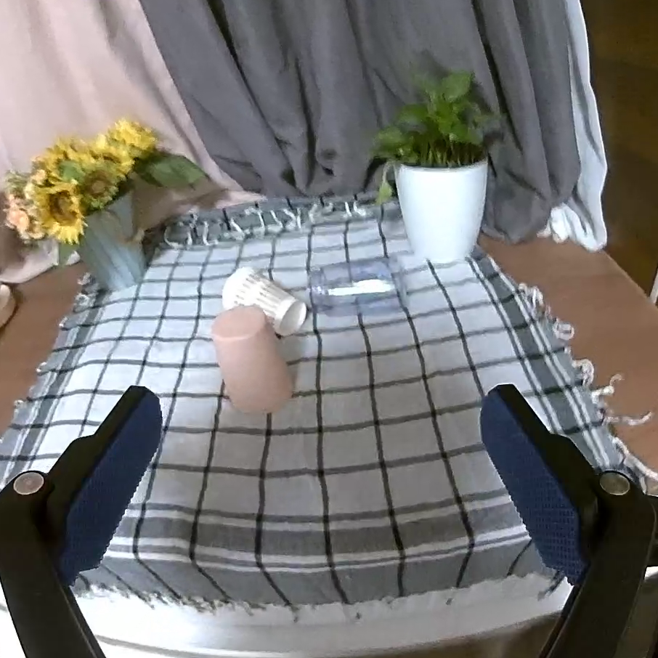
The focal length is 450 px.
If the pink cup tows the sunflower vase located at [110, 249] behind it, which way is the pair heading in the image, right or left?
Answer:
right
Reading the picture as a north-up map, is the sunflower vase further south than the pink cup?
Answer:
no
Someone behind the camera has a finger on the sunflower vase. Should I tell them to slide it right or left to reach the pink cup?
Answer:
right
